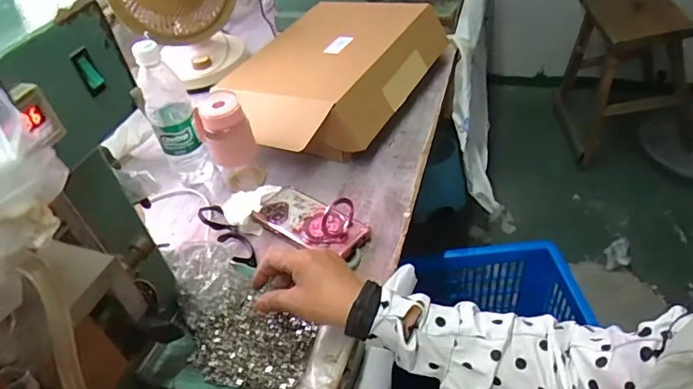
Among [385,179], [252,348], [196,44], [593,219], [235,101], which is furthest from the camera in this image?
[593,219]

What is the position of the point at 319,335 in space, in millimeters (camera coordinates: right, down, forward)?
(-26, 138, 472)

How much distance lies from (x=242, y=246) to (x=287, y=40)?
0.632m

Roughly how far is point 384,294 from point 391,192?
1.009 feet

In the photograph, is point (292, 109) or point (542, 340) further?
point (292, 109)

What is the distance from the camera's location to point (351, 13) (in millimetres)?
1025

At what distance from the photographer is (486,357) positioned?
40.0 centimetres

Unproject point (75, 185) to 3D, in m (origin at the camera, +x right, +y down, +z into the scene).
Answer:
(-0.210, -0.007, 0.381)

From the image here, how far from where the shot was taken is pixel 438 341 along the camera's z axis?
1.361 feet

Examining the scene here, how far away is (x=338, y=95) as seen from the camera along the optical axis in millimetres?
1219

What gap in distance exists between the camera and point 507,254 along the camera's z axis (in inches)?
41.11

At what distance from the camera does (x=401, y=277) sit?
23.91 inches

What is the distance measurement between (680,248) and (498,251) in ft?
2.645

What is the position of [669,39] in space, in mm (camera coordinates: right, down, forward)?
(991, -476, 1455)

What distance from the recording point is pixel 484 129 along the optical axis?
59.41 inches

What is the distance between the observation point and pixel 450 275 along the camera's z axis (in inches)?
42.44

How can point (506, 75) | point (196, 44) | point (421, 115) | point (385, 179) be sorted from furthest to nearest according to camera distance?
point (506, 75), point (196, 44), point (421, 115), point (385, 179)

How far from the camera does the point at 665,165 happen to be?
1714 mm

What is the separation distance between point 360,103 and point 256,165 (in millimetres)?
194

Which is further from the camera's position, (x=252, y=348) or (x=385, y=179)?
(x=385, y=179)

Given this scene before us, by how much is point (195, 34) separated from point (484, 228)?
113.9 centimetres

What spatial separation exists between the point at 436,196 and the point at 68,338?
4.956ft

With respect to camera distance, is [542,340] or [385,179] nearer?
[542,340]
